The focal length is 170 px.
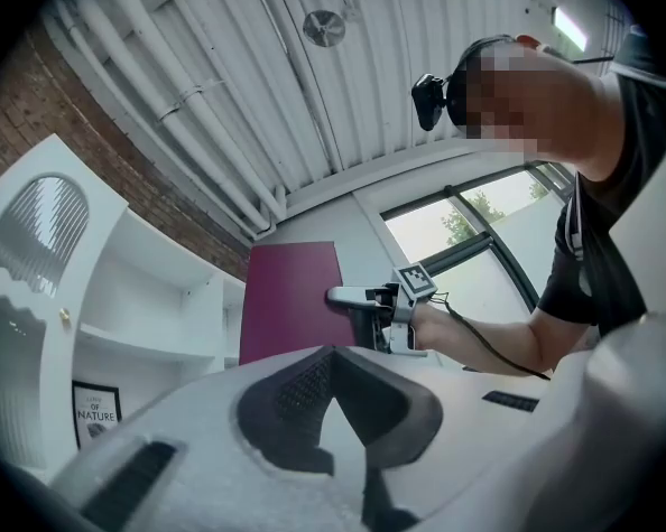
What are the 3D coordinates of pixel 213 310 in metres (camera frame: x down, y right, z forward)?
(0.161, -0.423, 0.519)

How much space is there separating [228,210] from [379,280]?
44.41 inches

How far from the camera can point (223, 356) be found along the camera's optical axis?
17.99 inches

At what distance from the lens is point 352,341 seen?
8.98 inches

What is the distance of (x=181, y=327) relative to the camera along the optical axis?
20.70 inches

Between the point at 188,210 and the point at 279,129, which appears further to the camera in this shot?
the point at 279,129

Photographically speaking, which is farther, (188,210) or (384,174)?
(384,174)

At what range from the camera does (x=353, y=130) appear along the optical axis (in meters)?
1.169

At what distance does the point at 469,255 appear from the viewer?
1.205 meters

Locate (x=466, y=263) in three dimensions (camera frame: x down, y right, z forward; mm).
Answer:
(-15, 1116, 1199)

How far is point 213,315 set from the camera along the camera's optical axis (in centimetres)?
51.0

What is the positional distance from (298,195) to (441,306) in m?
1.490

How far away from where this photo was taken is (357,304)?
246 mm

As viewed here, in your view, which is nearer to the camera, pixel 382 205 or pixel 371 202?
pixel 371 202

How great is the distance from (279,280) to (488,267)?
1.634 metres

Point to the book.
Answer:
(294,304)

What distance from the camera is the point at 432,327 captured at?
23.0 cm

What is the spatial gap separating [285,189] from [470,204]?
5.923 ft
